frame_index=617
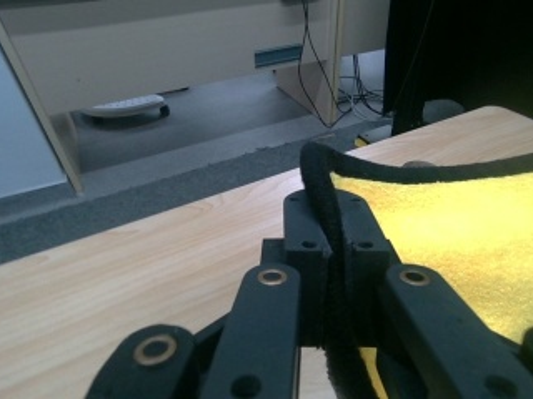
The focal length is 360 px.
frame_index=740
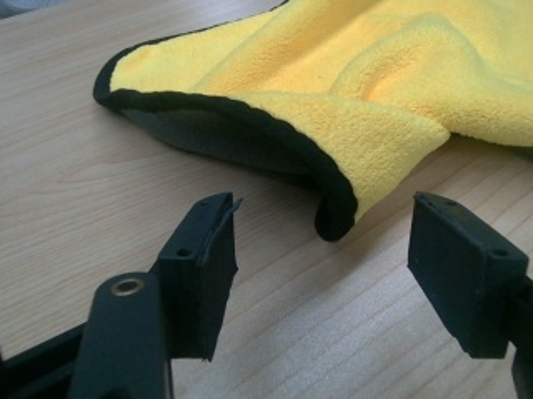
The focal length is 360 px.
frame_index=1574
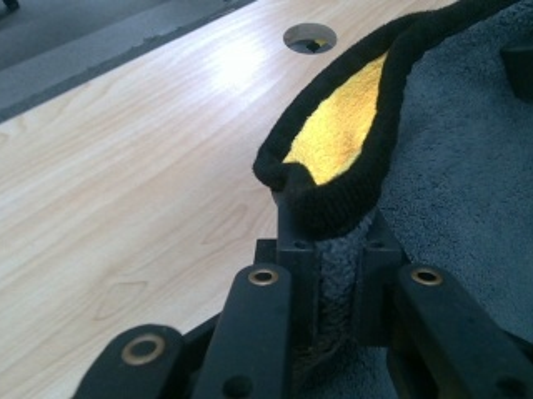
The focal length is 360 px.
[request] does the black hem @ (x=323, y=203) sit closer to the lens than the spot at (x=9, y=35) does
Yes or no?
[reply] Yes.
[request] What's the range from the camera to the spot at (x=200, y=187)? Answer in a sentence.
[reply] The spot at (x=200, y=187) has a depth from the camera of 24 cm.
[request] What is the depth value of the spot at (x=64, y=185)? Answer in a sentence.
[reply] The camera sees the spot at (x=64, y=185) at a depth of 25 cm.
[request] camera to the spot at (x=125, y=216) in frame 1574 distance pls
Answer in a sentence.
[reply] Along the camera's viewing axis, the spot at (x=125, y=216) in frame 1574 is 23 cm out.
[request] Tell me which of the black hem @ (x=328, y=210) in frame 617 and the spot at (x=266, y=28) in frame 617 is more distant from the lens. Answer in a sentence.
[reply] Of the black hem @ (x=328, y=210) in frame 617 and the spot at (x=266, y=28) in frame 617, the more distant from the viewpoint is the spot at (x=266, y=28) in frame 617.
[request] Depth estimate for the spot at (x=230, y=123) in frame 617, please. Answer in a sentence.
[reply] The spot at (x=230, y=123) in frame 617 has a depth from the camera of 180 cm.
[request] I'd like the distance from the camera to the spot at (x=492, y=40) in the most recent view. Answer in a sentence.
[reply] The distance from the camera to the spot at (x=492, y=40) in the most recent view is 11 cm.
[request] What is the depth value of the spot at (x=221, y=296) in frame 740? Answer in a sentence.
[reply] The camera's distance to the spot at (x=221, y=296) in frame 740 comes out to 9 cm.
